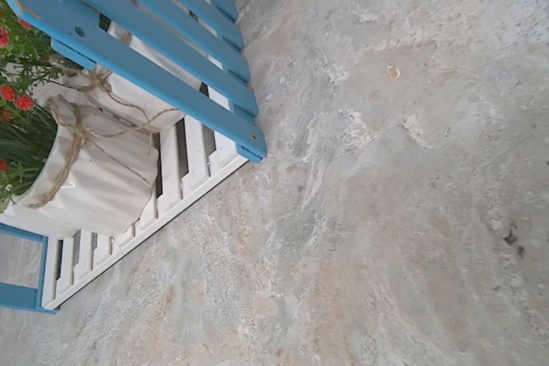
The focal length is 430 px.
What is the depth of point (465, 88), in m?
0.23
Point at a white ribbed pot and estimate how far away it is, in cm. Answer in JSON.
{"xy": [91, 191], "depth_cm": 32.3}
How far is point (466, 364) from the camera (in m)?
0.19
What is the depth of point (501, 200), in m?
0.20
